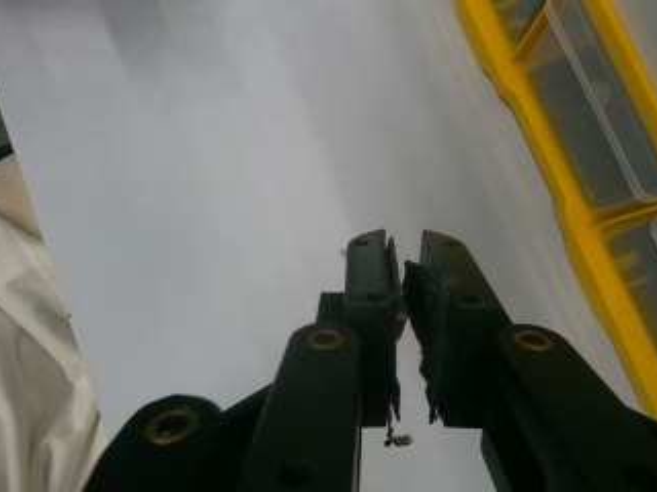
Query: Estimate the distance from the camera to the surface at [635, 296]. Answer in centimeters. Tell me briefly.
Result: Depth: 25.9cm.
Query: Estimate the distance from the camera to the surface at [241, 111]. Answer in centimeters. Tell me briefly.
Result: Depth: 32.2cm.
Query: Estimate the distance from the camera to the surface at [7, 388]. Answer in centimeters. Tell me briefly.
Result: Depth: 35.3cm.
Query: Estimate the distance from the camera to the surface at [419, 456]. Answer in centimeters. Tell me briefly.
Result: Depth: 28.5cm.
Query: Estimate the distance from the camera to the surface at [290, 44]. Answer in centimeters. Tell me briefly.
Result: Depth: 32.6cm.
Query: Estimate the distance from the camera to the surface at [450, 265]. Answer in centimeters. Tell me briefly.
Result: Depth: 8.5cm.
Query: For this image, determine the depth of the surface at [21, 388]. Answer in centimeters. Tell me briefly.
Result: 36.3cm, roughly.
